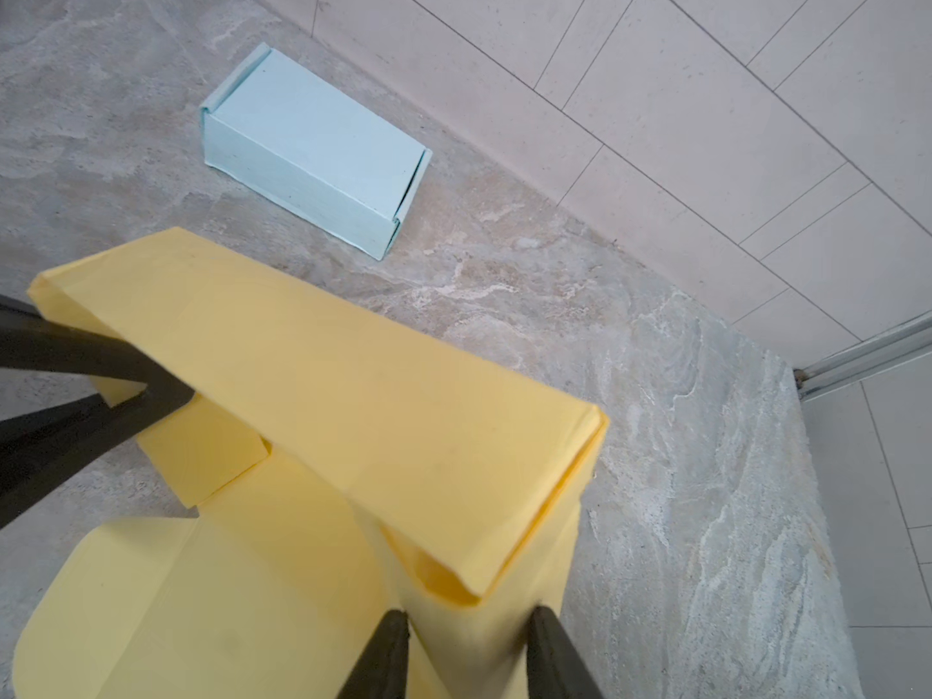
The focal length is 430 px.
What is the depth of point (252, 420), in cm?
8.0
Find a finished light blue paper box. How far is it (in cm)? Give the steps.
Location: (312, 156)
Endpoints: (279, 206), (344, 94)
Span in the image = √((344 - 279)² + (206 - 94)²) = 129 px
Physical span ≈ 10.9 cm
Depth = focal length · physical span / span in the image = 430 · 10.9 / 129 = 36.3 cm
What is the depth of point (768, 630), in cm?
40.3
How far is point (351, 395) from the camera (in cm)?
8.3
